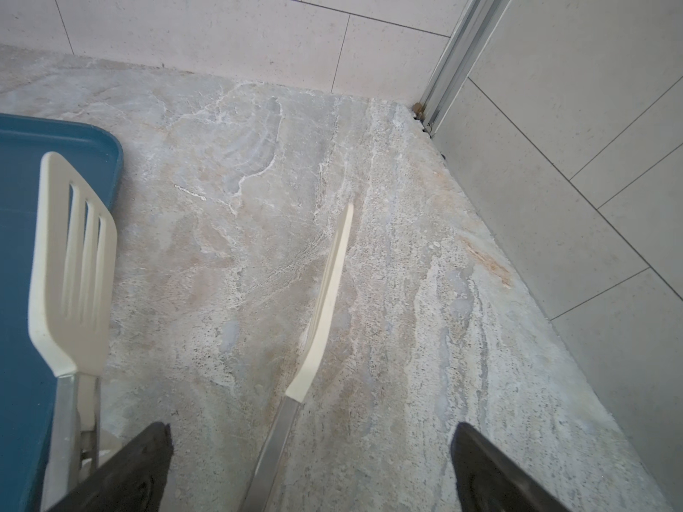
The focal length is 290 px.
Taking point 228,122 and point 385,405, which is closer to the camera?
point 385,405

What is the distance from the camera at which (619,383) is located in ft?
0.903

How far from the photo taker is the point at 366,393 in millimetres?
168

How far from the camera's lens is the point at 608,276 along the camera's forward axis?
0.942 feet

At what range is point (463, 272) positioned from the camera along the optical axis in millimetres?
260

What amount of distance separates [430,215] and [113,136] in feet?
0.919

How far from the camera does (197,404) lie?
13.4 centimetres

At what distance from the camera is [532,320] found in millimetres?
251

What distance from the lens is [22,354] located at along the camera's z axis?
11.5 cm

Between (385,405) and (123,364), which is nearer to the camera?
(123,364)

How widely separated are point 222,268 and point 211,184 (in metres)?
0.080

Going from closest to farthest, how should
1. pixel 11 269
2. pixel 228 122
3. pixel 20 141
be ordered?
pixel 11 269, pixel 20 141, pixel 228 122

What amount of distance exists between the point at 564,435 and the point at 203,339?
0.764 ft

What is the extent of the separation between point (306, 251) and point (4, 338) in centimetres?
17.4

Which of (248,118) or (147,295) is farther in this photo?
(248,118)

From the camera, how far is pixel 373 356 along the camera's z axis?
184mm

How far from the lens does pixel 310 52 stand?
1.240ft

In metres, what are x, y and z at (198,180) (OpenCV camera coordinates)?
(-0.118, -0.057, 0.226)

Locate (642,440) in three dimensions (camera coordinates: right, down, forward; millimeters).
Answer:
(243, 141, 261)

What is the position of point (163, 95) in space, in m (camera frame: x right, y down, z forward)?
(-0.182, -0.153, 0.281)

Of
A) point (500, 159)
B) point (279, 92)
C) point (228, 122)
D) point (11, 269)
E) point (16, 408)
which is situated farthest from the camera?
point (500, 159)

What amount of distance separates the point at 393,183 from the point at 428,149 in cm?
9.7

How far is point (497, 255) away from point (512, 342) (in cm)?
8.6
